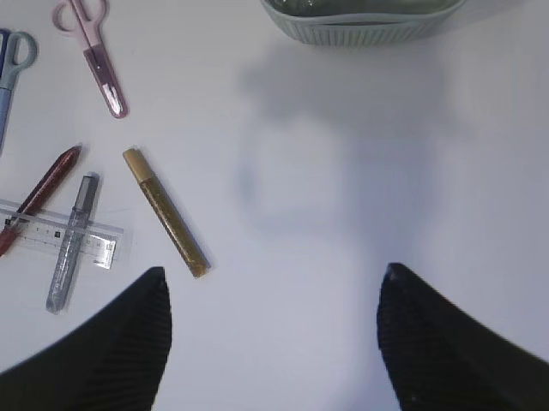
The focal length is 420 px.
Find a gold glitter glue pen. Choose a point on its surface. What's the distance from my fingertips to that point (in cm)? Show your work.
Where the fingertips would meet: at (271, 277), depth ≈ 12.1 cm
Gold glitter glue pen: at (174, 224), depth ≈ 37.2 cm
Forward = object depth − fingertip depth = 37.2 − 12.1 = 25.1 cm
Right of the fingertips ≈ -8.8 cm
Down from the fingertips ≈ 0.6 cm
Total distance = √(forward² + right² + down²) = √(25.1² + (-8.8)² + 0.6²) = 26.6 cm
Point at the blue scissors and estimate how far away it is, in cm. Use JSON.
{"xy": [10, 68], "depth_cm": 39.8}
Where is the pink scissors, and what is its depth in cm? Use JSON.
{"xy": [87, 32], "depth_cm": 38.9}
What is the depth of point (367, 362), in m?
0.36
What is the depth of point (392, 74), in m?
0.36
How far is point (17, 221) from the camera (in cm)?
39.1
